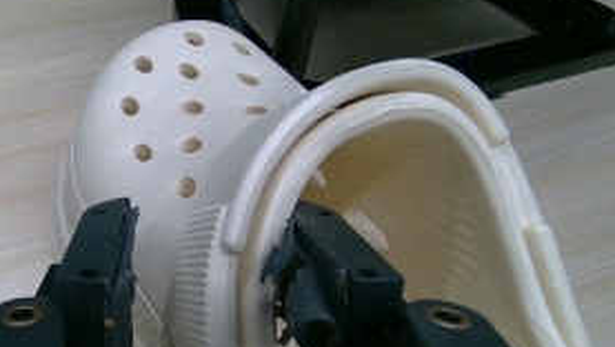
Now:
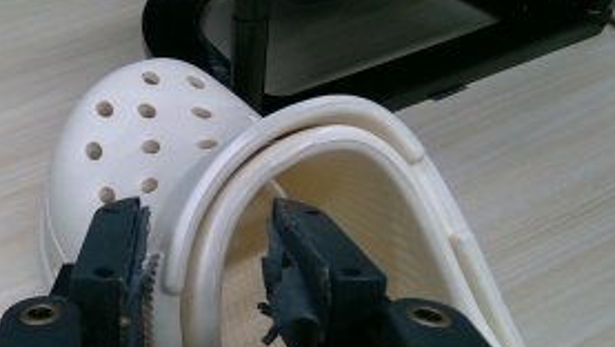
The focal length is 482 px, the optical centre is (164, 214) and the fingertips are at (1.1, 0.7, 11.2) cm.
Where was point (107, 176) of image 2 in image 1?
[144, 133]
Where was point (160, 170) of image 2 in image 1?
[204, 131]
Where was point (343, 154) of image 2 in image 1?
[420, 126]
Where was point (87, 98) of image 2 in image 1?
[124, 52]
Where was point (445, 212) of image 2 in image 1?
[521, 202]
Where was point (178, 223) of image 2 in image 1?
[243, 177]
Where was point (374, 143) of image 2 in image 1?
[457, 117]
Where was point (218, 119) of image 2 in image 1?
[266, 87]
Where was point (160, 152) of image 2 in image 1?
[204, 113]
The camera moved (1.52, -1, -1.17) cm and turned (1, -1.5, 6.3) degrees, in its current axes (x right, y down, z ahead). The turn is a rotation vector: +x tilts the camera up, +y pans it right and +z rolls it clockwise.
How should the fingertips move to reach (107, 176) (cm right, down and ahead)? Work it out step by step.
Match in image 1: (144, 133)
Lens distortion: small
Without the rotation = (144, 133) rotated by (-1, 1.5, -6.3) degrees = (148, 144)
Disparity in x = 148 − 107 = 41 px
Pixels from centre = 148 − 164 = -16 px
Depth = (focal length × move right − pixels from centre × move ahead) ÷ disparity = (482 × 1.52 − (-16) × (-1.17)) ÷ 41 = (732.64 − 18.72) ÷ 41 = 713.92 ÷ 41 = 17.4 cm
Right of the camera = (x − centre x) × depth ÷ focal length = (107 − 164) × 17.4 ÷ 482 = -2.1 cm
Down from the camera = (y − centre y) × depth ÷ focal length = (176 − 214) × 17.4 ÷ 482 = -1.4 cm
From the fingertips = (right, down, depth) − fingertips = (-2.1, -1.4, 17.4) − (1.1, 0.7, 11.2) = (-3.2, -2.1, 6.2) cm
Between the fingers? no
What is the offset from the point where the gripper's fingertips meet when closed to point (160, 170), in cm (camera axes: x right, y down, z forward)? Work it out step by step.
Match in image 1: (204, 131)
Lens distortion: small
Without the rotation = (204, 131) rotated by (-1, 1.5, -6.3) degrees = (208, 135)
Disparity in x = 208 − 160 = 48 px
Pixels from centre = 208 − 164 = 44 px
Depth = (focal length × move right − pixels from centre × move ahead) ÷ disparity = (482 × 1.52 − 44 × (-1.17)) ÷ 48 = (732.64 − (-51.48)) ÷ 48 = 784.12 ÷ 48 = 16.3 cm
Right of the camera = (x − centre x) × depth ÷ focal length = (160 − 164) × 16.3 ÷ 482 = -0.1 cm
Down from the camera = (y − centre y) × depth ÷ focal length = (170 − 214) × 16.3 ÷ 482 = -1.5 cm
From the fingertips = (right, down, depth) − fingertips = (-0.1, -1.5, 16.3) − (1.1, 0.7, 11.2) = (-1.2, -2.2, 5.1) cm
Between the fingers? no
